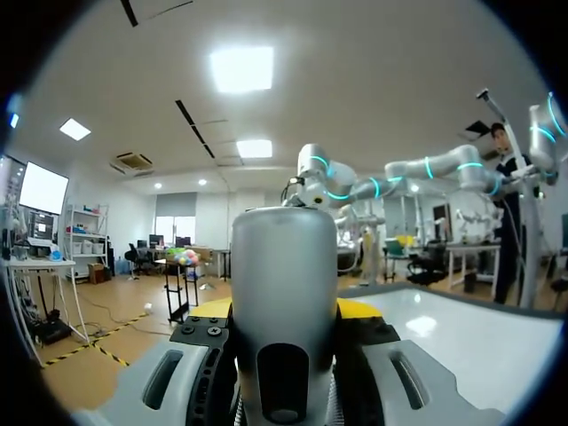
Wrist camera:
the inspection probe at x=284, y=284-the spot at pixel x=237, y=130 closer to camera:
the inspection probe at x=284, y=284
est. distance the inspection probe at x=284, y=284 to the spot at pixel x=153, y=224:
6.13 meters
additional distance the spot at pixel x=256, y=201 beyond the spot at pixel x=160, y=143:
2.36 meters
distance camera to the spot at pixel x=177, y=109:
1.80 meters
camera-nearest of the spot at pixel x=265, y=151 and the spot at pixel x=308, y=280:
the spot at pixel x=308, y=280
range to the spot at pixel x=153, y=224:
4.63 meters
